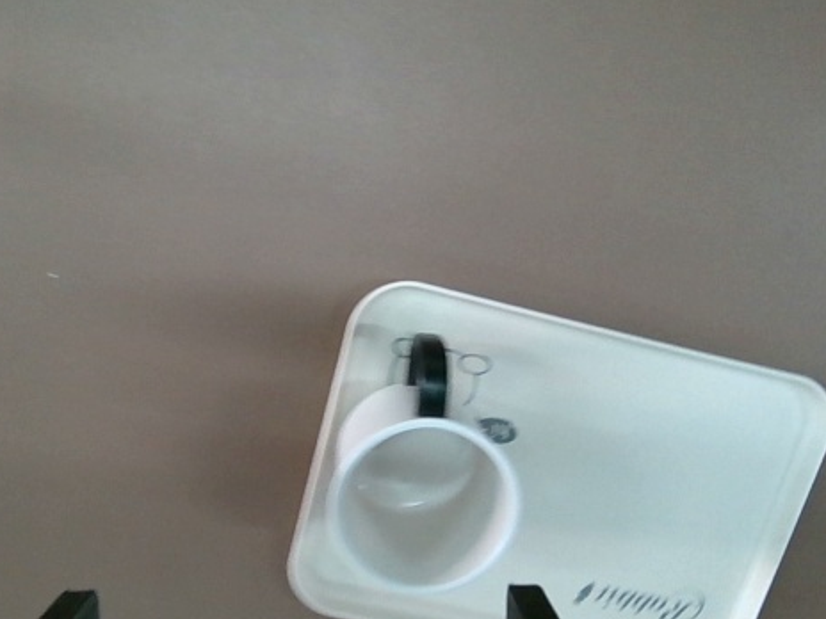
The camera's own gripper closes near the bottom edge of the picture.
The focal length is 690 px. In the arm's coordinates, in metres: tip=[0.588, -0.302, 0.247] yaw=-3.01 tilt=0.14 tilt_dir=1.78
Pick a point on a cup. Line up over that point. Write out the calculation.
Cup: pixel (424, 504)
Going straight down, the gripper lands at: (328, 349)
Offset right in the image ≈ 0.057 m
Offset up in the image ≈ -0.095 m
Image right, in the arm's axes = (cos(yaw), sin(yaw)) = (cos(-3.01), sin(-3.01)) = (-0.991, -0.131)
Image up, in the arm's axes = (-sin(yaw), cos(yaw)) = (0.131, -0.991)
Move = offset right × image right + offset up × image up = 0.057 × (-0.991, -0.131) + (-0.095) × (0.131, -0.991) = (-0.069, 0.087) m
Target = tip + move = (0.588, -0.302) + (-0.069, 0.087) = (0.519, -0.215) m
Distance to move = √((-0.069)² + 0.087²) = 0.111 m
Already lined up (within 0.02 m)? 0.111 ≥ 0.02, so no
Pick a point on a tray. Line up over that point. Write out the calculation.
Tray: pixel (704, 443)
Going straight down, the gripper lands at: (328, 349)
Offset right in the image ≈ 0.233 m
Offset up in the image ≈ -0.065 m
Image right, in the arm's axes = (cos(yaw), sin(yaw)) = (cos(-3.01), sin(-3.01)) = (-0.991, -0.131)
Image up, in the arm's axes = (-sin(yaw), cos(yaw)) = (0.131, -0.991)
Move = offset right × image right + offset up × image up = 0.233 × (-0.991, -0.131) + (-0.065) × (0.131, -0.991) = (-0.239, 0.034) m
Target = tip + move = (0.588, -0.302) + (-0.239, 0.034) = (0.349, -0.268) m
Distance to move = √((-0.239)² + 0.034²) = 0.241 m
Already lined up (within 0.02 m)? 0.241 ≥ 0.02, so no
